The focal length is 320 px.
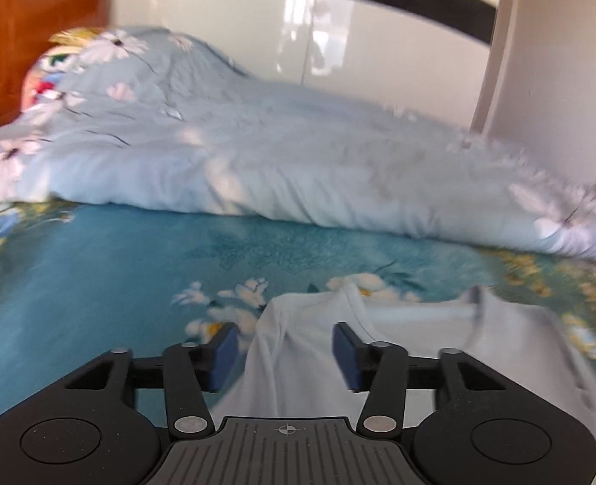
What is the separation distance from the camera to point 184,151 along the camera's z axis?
0.387 meters

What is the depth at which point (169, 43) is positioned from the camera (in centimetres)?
87.3

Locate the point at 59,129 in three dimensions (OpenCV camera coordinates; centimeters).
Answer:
(-40.9, -20.2, 41.0)

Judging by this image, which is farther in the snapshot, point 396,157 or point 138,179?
point 396,157

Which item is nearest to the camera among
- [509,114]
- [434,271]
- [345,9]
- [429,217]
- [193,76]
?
[434,271]

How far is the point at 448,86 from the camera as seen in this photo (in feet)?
4.953

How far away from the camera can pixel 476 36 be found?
1.317 metres

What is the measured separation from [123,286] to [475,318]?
35.1cm

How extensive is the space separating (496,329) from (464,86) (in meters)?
1.765

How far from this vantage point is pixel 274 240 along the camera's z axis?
36.6cm

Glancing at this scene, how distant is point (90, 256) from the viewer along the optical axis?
11.39 inches

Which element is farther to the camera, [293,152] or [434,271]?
[293,152]

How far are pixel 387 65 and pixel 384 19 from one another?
0.264m

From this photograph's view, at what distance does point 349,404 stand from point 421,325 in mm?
114

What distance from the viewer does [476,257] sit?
39.9 cm

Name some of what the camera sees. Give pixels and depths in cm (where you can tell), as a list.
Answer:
- light blue T-shirt [421,332]: 26.9 cm
- teal floral blanket [77,289]: 24.9 cm
- orange wooden headboard [13,51]
- pale blue flowered quilt [268,157]: 42.0 cm

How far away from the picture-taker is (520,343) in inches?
10.17

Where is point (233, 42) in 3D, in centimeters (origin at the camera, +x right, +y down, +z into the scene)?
(-31.2, -101.4, 135.4)
